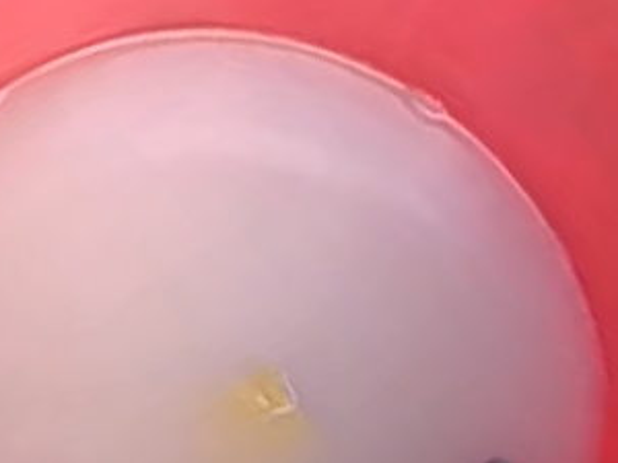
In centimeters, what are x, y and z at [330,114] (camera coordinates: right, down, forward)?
(0.9, -5.2, 66.0)

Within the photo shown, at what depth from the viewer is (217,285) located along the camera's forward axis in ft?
2.015

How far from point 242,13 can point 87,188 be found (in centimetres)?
15.0

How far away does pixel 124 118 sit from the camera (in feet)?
2.228

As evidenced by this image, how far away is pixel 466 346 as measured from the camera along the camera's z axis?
55.3 centimetres

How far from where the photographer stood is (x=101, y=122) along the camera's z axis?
0.680 metres

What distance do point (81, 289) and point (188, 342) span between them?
0.211ft

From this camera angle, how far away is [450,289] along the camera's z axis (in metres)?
0.580

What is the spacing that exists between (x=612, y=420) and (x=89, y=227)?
0.828 feet

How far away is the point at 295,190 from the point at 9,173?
14.0 centimetres

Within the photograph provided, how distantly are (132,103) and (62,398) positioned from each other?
155 millimetres

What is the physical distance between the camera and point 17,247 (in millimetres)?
654

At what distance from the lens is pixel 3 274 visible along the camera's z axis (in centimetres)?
64.7

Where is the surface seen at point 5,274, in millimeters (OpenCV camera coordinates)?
(-136, 19, 647)

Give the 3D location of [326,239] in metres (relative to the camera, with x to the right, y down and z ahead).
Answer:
(0.007, 0.004, 0.613)

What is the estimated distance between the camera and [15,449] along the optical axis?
585 millimetres

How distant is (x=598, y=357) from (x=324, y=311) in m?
0.109

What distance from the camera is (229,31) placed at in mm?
563
